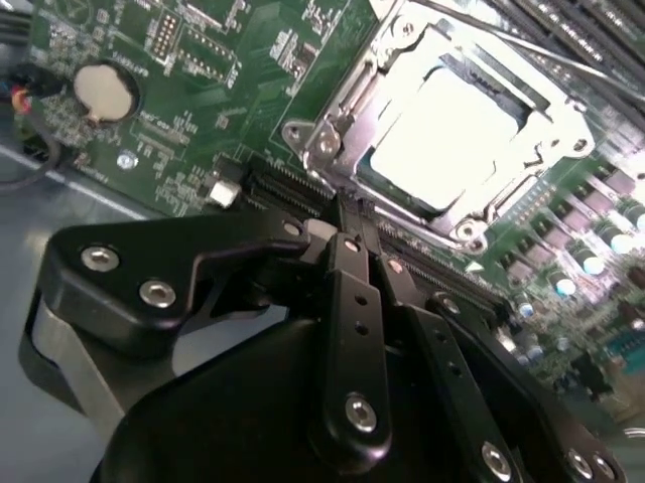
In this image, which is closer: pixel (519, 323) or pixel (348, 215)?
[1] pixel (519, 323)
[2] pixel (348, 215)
[2]
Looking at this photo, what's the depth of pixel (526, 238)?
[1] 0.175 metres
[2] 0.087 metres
[1]
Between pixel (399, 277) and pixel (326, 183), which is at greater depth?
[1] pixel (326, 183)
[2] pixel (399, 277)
[1]
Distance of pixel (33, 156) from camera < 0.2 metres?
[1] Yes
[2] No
[1]
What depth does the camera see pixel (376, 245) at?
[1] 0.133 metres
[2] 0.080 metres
[1]
